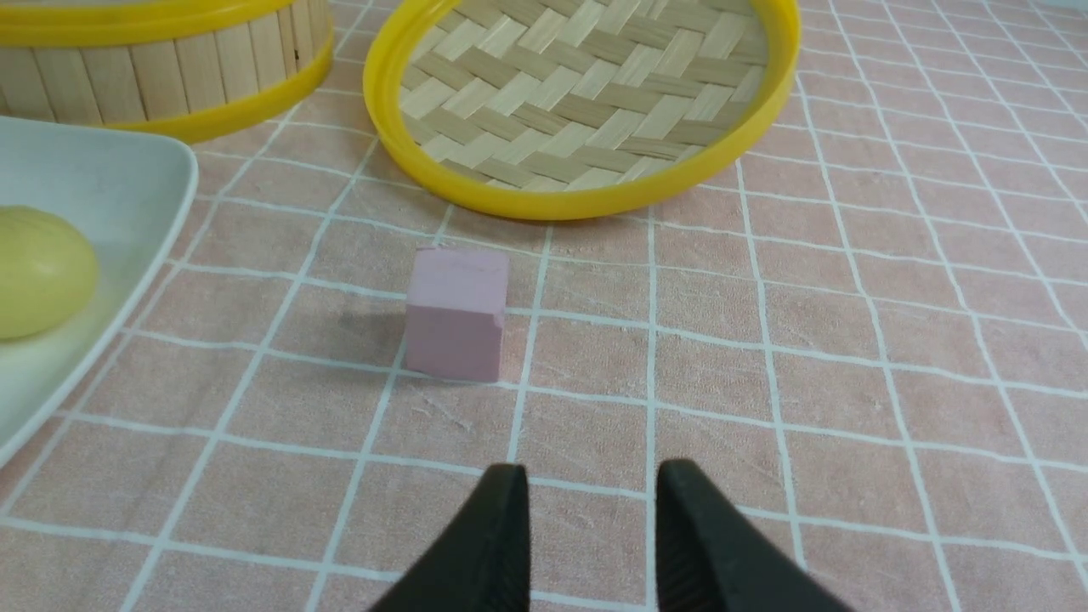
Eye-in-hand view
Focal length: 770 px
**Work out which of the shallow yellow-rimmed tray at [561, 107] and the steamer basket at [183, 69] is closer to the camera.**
steamer basket

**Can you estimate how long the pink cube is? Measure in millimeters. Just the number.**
48

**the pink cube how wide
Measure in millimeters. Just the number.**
33

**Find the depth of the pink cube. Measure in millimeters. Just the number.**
277

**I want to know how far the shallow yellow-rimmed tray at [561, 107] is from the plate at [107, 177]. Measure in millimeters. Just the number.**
218

